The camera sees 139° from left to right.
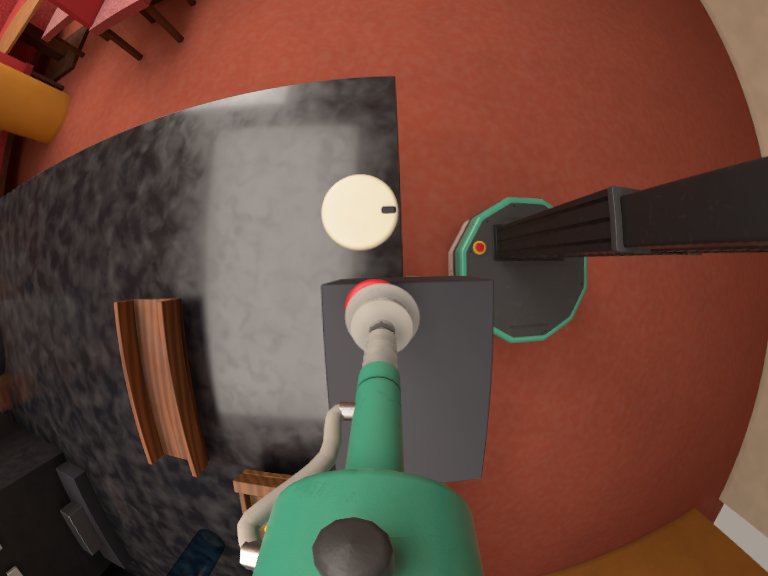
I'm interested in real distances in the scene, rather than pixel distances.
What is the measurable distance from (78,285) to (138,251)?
20.4 cm

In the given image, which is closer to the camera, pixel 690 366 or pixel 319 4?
pixel 319 4

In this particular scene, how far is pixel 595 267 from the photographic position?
131.8 cm

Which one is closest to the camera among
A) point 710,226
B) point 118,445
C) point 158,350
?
point 710,226

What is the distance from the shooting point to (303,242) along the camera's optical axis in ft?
1.317

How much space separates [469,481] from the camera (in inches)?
55.39

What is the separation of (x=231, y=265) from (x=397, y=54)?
4.711 ft

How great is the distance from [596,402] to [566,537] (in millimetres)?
1102

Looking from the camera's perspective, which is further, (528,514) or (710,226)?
(528,514)

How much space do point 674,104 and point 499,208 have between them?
180.6 centimetres

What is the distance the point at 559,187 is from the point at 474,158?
441mm

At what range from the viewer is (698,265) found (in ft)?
4.253

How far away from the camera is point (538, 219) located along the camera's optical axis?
73.3 centimetres

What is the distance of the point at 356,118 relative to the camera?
388mm

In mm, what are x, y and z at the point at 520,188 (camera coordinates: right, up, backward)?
(620, 452, -1302)

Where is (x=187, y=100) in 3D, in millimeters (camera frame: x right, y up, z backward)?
(-1081, 1032, -1296)

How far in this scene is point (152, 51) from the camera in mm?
1269

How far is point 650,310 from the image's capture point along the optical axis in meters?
1.325

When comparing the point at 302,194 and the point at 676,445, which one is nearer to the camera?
the point at 302,194

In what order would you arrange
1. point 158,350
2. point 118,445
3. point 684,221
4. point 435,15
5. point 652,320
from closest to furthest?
point 684,221 → point 158,350 → point 118,445 → point 435,15 → point 652,320

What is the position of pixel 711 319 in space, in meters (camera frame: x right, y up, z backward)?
(2.218, -0.213, -1.316)

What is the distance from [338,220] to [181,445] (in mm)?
471

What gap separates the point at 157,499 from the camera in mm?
444
